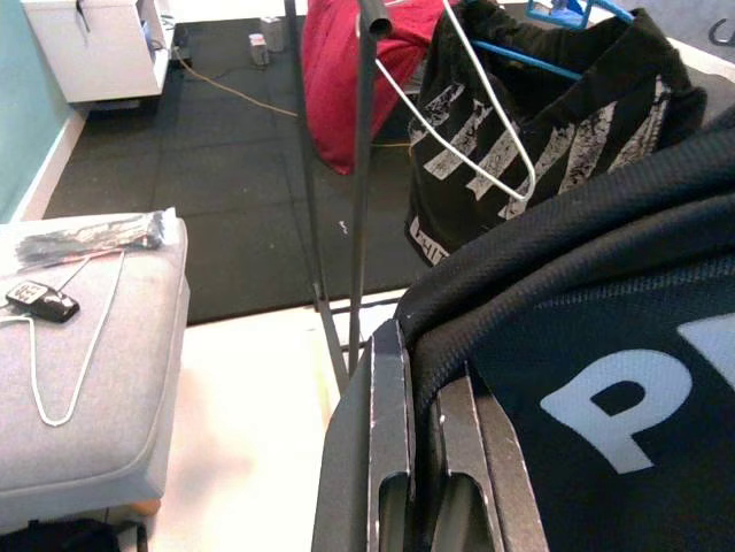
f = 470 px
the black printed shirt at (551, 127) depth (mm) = 510
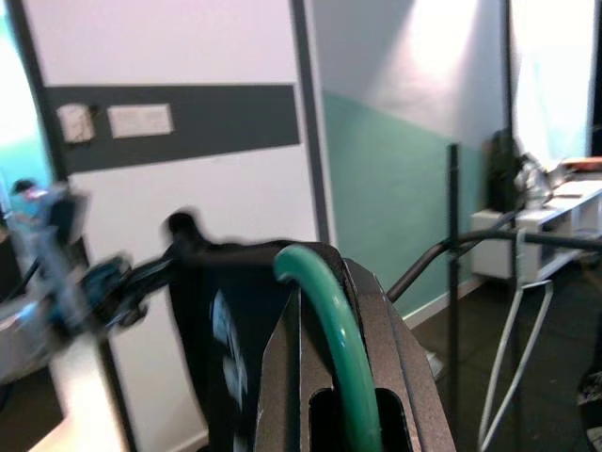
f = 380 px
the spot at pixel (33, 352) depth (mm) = 313
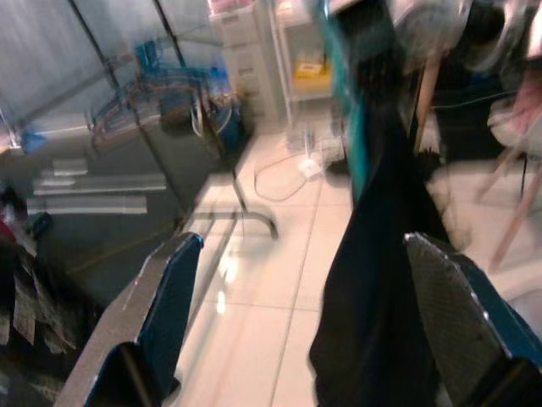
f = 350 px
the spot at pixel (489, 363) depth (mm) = 67
